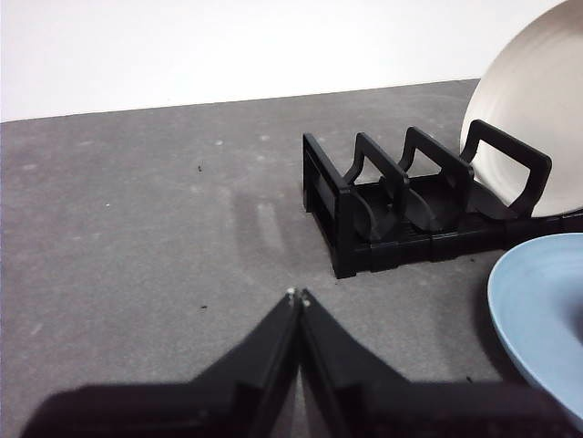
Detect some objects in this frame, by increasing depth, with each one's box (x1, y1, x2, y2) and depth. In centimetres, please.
- light blue plate: [488, 233, 583, 432], 30.3 cm
- white plate: [461, 0, 583, 217], 40.1 cm
- black dish rack: [303, 120, 583, 278], 41.2 cm

